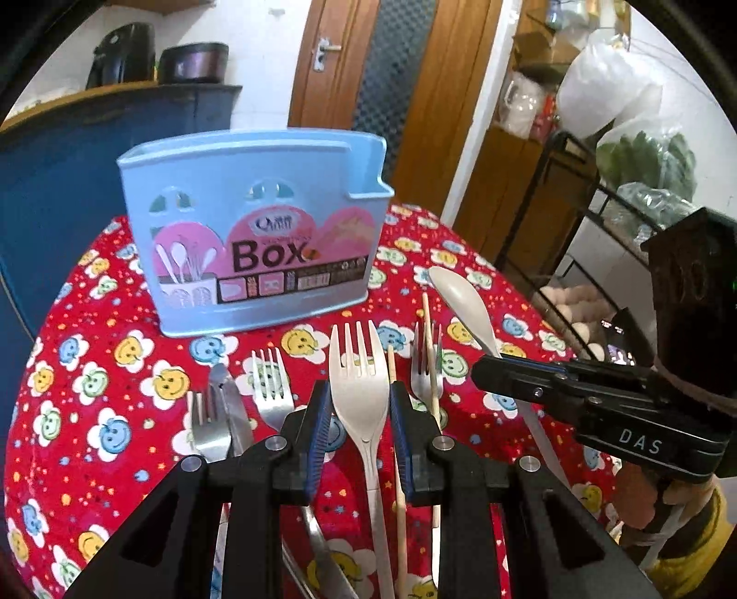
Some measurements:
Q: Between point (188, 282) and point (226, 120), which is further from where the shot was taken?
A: I think point (226, 120).
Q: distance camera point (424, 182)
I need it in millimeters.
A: I'd say 1343 mm.
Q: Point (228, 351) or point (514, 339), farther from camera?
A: Point (514, 339) is deeper.
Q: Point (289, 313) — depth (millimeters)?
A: I'd say 229 mm.
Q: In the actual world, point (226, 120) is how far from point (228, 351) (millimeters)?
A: That's roughly 1347 mm.
